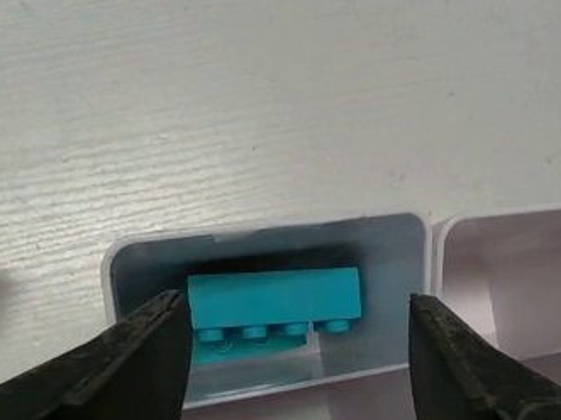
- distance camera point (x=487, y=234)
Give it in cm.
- Approx. 22.3 centimetres.
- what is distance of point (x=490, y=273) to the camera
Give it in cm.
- Approx. 33.7 centimetres.
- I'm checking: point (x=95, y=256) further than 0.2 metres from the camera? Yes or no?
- Yes.
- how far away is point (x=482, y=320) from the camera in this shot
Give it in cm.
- Approx. 33.7 centimetres.
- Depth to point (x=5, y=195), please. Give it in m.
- Approx. 0.303 metres.
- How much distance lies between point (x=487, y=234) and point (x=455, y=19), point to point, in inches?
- Approx. 7.5 inches.
